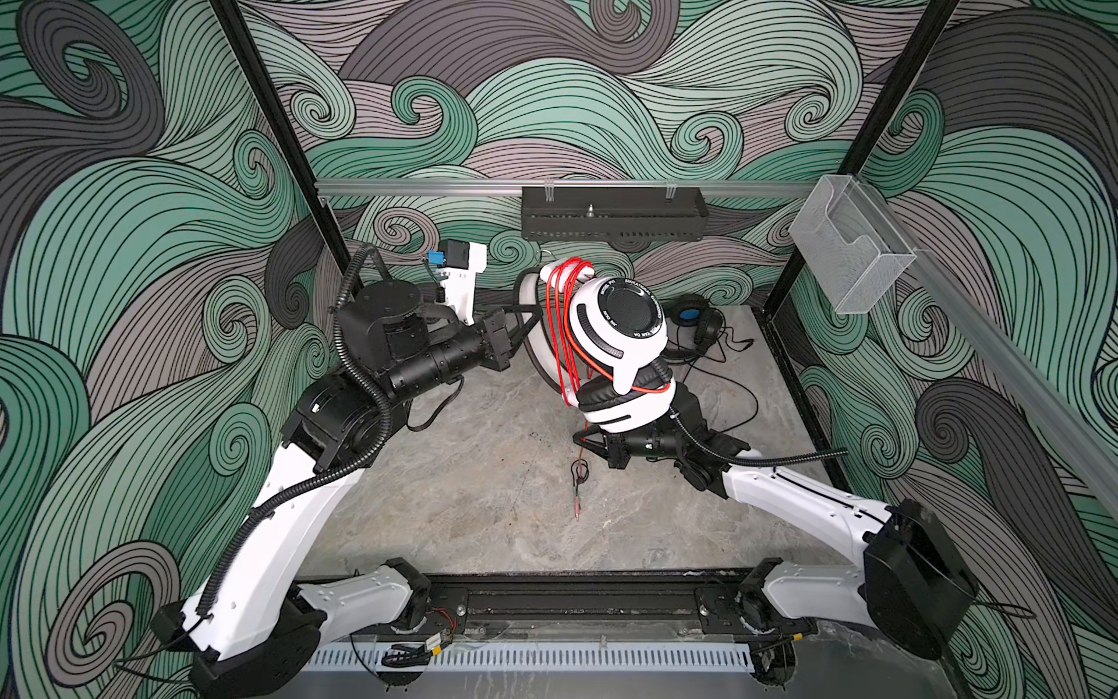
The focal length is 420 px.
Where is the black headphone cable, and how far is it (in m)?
(750, 341), 1.173 m
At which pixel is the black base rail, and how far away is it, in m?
(715, 601), 0.748 m
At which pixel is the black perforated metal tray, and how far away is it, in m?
(655, 214), 0.992 m
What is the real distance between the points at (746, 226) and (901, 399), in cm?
52.0
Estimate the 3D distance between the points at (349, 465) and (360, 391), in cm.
6.5
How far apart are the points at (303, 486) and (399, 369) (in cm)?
12.7
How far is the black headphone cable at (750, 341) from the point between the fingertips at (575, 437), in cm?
67.7
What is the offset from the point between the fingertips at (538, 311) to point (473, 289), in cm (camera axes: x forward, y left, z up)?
-7.6, 6.9, 1.8
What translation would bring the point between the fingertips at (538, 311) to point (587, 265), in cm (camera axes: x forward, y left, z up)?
-9.8, -5.3, 3.9
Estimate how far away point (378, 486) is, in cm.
90.1
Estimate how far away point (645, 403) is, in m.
0.388
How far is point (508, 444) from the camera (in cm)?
96.8
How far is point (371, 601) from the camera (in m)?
0.559
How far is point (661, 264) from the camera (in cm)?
118.4
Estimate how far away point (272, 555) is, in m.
0.358
